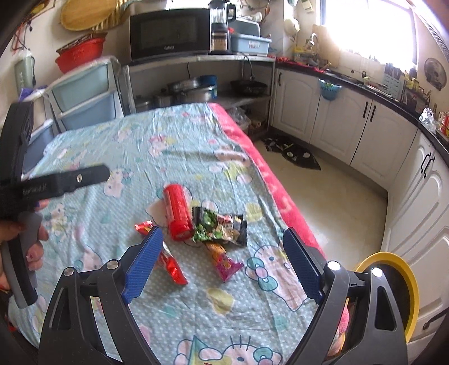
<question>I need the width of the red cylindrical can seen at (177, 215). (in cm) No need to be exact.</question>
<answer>Approx. 3cm.</answer>
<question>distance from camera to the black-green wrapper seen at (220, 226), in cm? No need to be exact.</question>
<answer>Approx. 23cm.</answer>
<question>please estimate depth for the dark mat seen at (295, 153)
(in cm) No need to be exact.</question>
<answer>Approx. 138cm.</answer>
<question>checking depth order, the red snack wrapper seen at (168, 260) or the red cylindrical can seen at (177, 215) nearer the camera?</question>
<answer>The red snack wrapper.</answer>
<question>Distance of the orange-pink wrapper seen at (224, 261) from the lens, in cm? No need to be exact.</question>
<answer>Approx. 19cm.</answer>
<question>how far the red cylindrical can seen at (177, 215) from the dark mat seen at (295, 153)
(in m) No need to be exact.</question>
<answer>Approx. 1.37m.</answer>
